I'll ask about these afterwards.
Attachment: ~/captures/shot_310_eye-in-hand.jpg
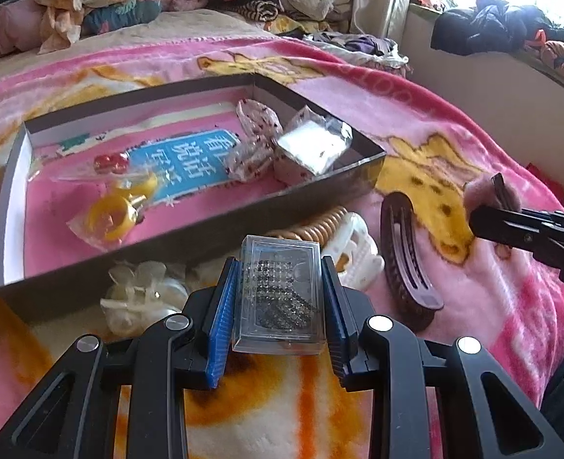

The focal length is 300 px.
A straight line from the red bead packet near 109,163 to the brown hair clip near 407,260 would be 231 mm long.
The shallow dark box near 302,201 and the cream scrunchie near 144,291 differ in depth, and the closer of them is the cream scrunchie.
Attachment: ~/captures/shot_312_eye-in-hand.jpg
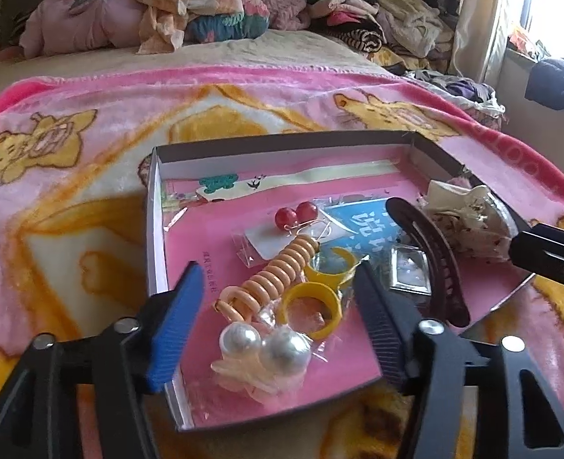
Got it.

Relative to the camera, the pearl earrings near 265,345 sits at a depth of 131 mm.
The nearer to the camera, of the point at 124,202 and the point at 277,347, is the point at 277,347.
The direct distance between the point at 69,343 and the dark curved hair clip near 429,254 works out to 202 mm.
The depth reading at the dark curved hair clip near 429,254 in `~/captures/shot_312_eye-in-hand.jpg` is 188 mm.
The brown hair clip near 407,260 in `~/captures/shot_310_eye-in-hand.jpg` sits 205 mm from the camera.
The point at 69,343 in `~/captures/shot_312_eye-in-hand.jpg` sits 68 mm from the camera.
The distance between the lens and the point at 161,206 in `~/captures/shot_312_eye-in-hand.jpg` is 235 mm.
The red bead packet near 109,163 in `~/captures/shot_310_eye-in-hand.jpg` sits 196 mm from the camera.
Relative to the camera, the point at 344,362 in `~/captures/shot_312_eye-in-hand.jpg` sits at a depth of 161 mm.
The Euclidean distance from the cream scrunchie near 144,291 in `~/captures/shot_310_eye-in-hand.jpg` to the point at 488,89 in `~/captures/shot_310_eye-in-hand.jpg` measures 1680 mm.
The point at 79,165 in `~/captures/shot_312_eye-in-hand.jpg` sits 269 mm from the camera.
